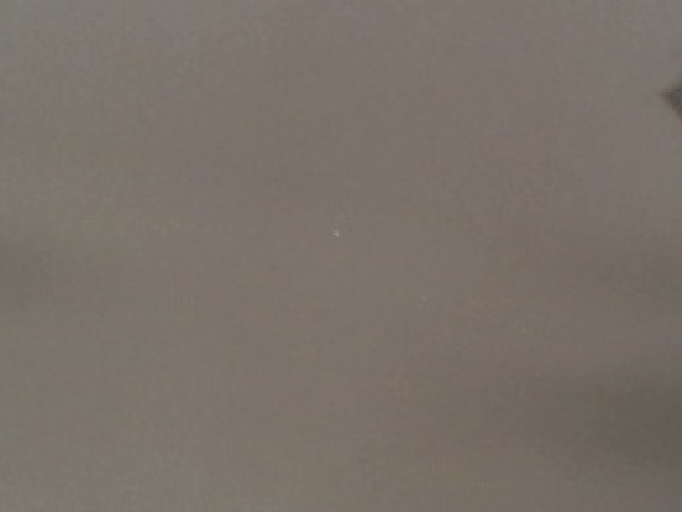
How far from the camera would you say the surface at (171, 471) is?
60.4 centimetres
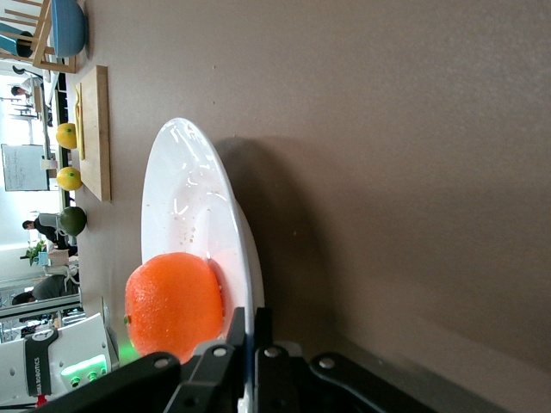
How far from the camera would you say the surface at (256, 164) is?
20.3 centimetres
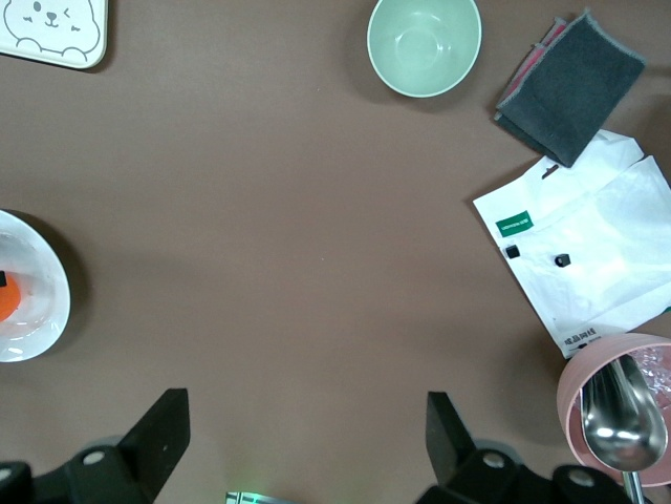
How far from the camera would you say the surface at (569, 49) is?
45.9 centimetres
